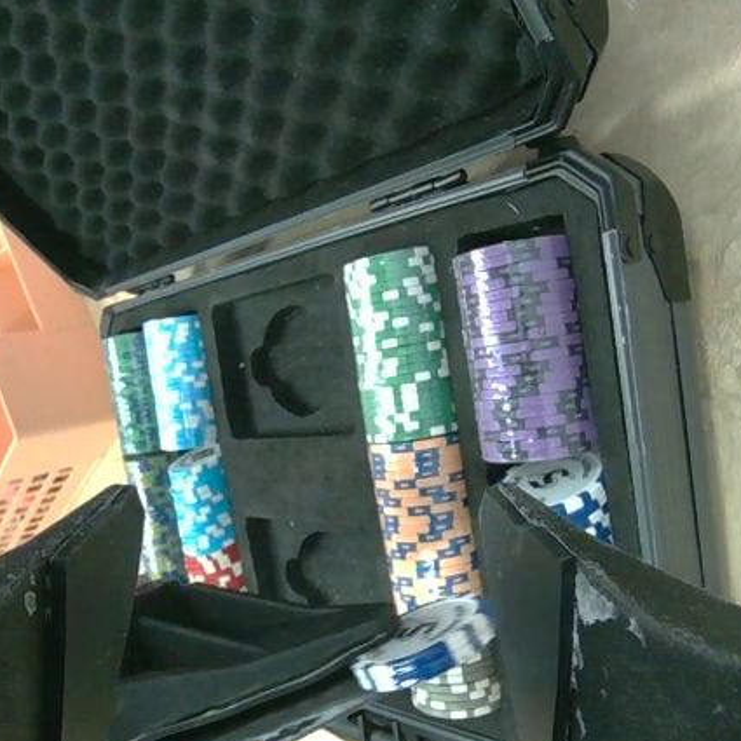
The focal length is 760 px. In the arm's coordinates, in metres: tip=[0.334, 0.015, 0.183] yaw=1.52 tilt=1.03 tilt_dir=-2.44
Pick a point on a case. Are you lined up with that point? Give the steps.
Case: at (231, 135)
Going straight down, the gripper lands at: (616, 409)
Error right in the picture ≈ -0.168 m
Error up in the picture ≈ 0.095 m
Picture right, in the arm's axes = (cos(yaw), sin(yaw)) = (cos(1.52), sin(1.52)) = (0.051, 0.999)
Picture up, in the arm's axes = (-sin(yaw), cos(yaw)) = (-0.999, 0.051)
Move = error right * picture right + error up * picture up = -0.168 * (0.051, 0.999) + 0.095 * (-0.999, 0.051) = (-0.103, -0.163) m
Target = tip + move = (0.334, 0.015) + (-0.103, -0.163) = (0.231, -0.148) m
Distance to move = sqrt((-0.103)^2 + (-0.163)^2) = 0.193 m
Lined up (within 0.02 m)? 0.193 >= 0.02, so no
